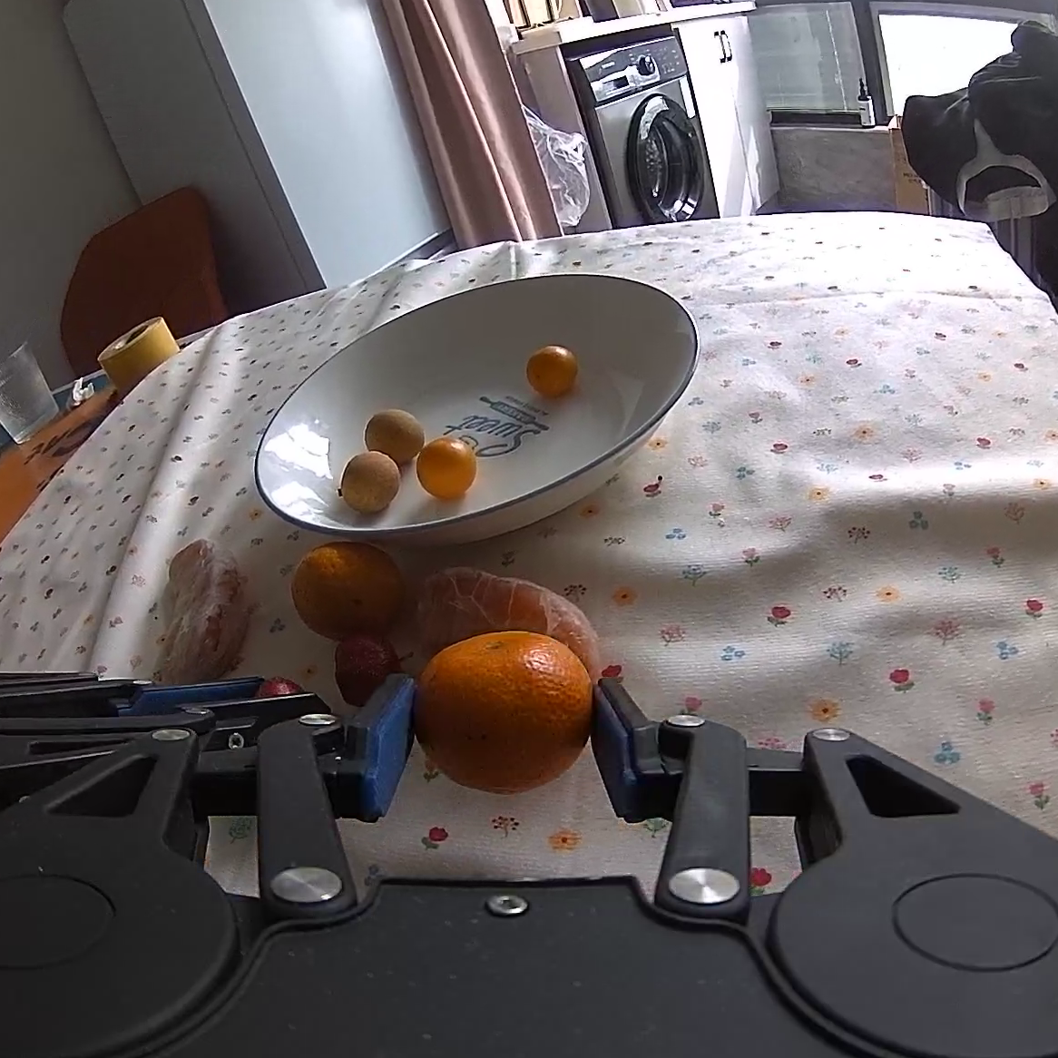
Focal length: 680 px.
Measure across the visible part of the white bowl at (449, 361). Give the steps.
Actual size ~ 19.8 cm
Edge pixels: (257, 487), (696, 341)
Apparent size = sqrt((696 - 257)**2 + (487 - 341)**2) = 463 px
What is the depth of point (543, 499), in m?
0.228
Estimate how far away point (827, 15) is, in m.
1.858
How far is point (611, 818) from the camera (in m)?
0.171
